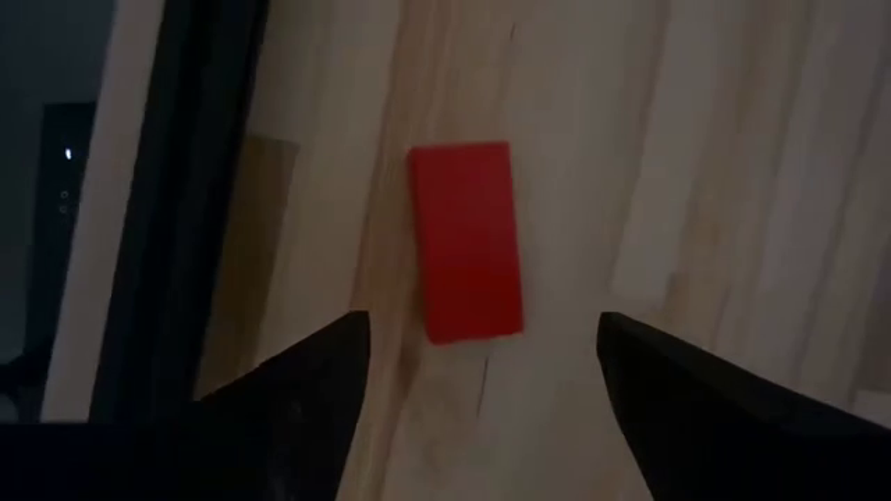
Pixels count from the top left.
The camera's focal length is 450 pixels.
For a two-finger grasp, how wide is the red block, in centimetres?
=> 3.1 centimetres.
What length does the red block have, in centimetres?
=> 5.8 centimetres.
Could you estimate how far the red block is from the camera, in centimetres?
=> 13.6 centimetres.
